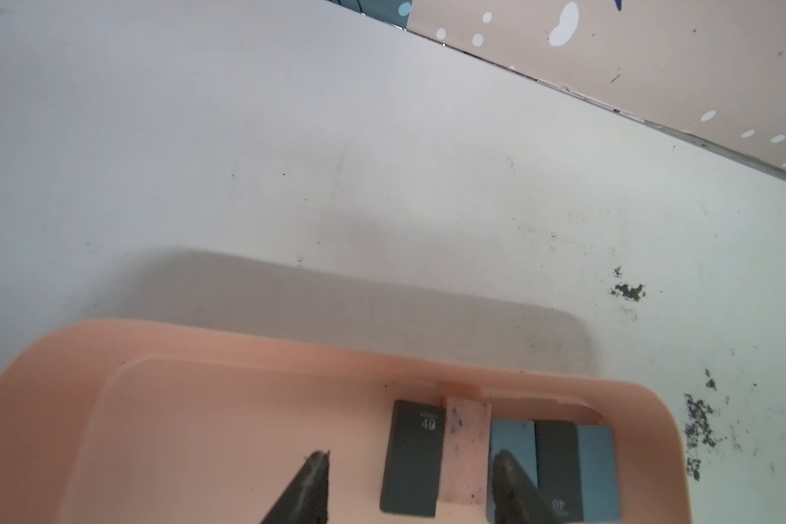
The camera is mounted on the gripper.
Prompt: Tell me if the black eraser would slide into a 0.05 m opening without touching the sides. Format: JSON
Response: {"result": true}

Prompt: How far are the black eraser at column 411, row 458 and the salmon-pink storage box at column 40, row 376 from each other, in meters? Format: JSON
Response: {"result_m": 0.140}

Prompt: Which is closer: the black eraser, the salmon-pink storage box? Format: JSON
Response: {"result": "salmon-pink storage box"}

